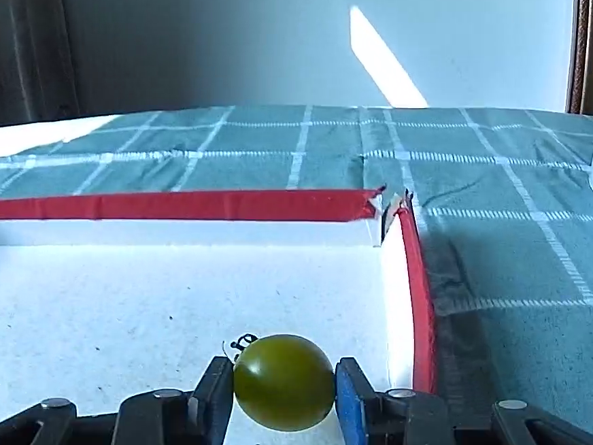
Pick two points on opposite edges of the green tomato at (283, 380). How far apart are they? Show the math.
Real span ≈ 2.7 cm
Edges: (283, 334), (283, 431)
Apparent span = 431 − 334 = 97 px
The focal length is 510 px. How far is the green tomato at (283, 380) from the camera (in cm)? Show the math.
Distance from the camera = focal length × real span ÷ apparent span = 510 × 2.7 ÷ 97 = 14.2 cm
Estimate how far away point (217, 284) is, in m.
0.27
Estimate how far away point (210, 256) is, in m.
0.29
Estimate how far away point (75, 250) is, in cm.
30.2
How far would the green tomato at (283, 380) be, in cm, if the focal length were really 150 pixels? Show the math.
Distance from the camera = focal length × real span ÷ apparent span = 150 × 2.7 ÷ 97 = 4.2 cm
